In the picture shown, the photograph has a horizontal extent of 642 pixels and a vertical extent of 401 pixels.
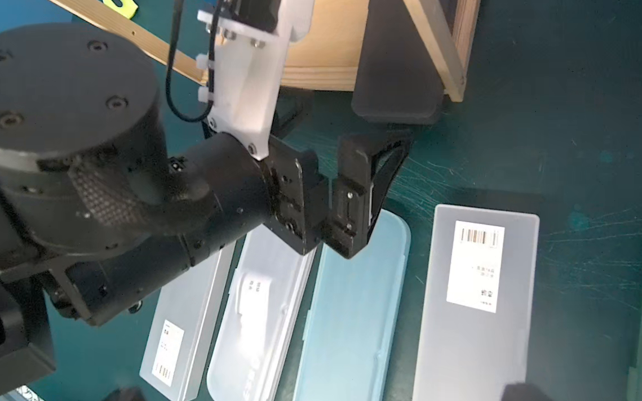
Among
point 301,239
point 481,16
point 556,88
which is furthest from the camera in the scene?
point 481,16

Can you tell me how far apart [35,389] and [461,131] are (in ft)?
2.217

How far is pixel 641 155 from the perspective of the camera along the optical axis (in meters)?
0.261

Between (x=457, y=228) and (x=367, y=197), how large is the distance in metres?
0.109

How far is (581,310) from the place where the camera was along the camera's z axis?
262 millimetres

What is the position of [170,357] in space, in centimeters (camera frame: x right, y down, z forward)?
(-16.7, 16.2, 41.6)

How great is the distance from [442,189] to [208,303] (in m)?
0.265

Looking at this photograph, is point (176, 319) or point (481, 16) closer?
point (481, 16)

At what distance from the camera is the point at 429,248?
0.319 meters

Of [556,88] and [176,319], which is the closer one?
[556,88]

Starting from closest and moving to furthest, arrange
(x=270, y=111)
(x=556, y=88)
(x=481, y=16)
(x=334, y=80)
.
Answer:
(x=270, y=111)
(x=556, y=88)
(x=481, y=16)
(x=334, y=80)

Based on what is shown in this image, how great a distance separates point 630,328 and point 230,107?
280mm

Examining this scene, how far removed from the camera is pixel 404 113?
301 millimetres

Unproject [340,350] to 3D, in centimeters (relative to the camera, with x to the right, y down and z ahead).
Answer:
(1.6, 11.9, 32.5)

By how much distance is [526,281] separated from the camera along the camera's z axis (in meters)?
0.261

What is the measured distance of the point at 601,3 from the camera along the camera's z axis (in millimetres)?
287

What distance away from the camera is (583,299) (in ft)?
0.861

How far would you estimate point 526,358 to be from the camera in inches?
10.02

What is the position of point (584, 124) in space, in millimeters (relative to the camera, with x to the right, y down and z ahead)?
(191, -52, 279)

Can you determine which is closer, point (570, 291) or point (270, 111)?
point (270, 111)

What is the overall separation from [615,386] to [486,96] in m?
0.210

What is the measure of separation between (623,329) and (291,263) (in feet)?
0.836

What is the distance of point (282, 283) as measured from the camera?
0.370 metres
